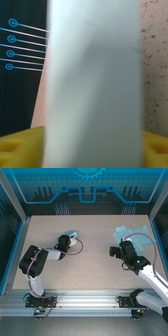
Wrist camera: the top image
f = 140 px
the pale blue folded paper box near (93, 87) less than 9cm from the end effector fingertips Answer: Yes
